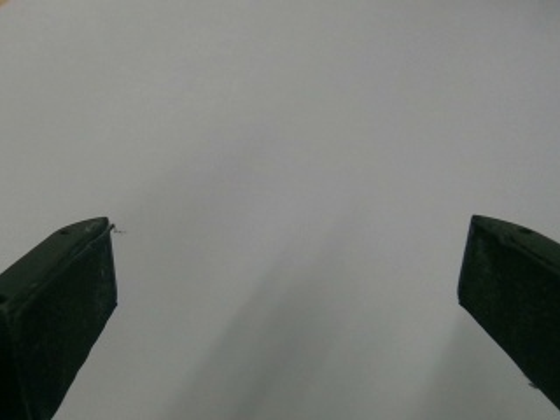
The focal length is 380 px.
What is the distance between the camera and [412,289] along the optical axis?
0.155 metres

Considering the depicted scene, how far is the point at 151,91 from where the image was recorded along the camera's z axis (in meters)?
0.228

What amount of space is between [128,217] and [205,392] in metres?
0.090

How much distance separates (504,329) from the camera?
8.6 cm

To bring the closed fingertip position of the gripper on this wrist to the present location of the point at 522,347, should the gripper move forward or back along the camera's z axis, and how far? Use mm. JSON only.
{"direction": "back", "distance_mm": 32}

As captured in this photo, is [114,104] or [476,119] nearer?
[476,119]

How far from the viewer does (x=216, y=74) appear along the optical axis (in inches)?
9.13

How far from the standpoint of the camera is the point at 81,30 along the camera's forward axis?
0.270 metres

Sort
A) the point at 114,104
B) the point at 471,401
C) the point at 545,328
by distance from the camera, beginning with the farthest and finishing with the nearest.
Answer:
the point at 114,104
the point at 471,401
the point at 545,328

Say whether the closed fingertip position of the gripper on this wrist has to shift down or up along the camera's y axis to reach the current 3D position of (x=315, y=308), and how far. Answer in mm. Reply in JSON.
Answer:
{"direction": "down", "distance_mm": 32}

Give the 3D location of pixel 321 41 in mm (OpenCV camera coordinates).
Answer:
(25, -106, 241)

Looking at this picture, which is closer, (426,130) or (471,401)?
(471,401)

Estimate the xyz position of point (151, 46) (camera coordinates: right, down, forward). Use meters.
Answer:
(-0.088, -0.112, 0.253)

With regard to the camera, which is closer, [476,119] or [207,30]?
[476,119]

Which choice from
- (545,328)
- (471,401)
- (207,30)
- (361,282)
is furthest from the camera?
(207,30)

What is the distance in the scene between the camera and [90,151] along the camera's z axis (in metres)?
0.206

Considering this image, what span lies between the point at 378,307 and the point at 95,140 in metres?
0.174

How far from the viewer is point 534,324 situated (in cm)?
7.9

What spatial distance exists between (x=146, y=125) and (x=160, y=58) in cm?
6.1

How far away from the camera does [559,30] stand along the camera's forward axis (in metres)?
0.228

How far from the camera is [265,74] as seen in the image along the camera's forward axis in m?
0.228

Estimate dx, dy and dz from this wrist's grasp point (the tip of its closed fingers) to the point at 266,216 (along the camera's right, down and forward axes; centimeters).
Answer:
(-0.5, -0.5, 6.3)

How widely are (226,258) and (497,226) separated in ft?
0.353

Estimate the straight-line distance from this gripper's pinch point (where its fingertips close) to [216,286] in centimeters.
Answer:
5.9

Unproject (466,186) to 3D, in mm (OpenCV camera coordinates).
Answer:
(83, -11, 179)

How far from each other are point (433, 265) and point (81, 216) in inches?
6.50
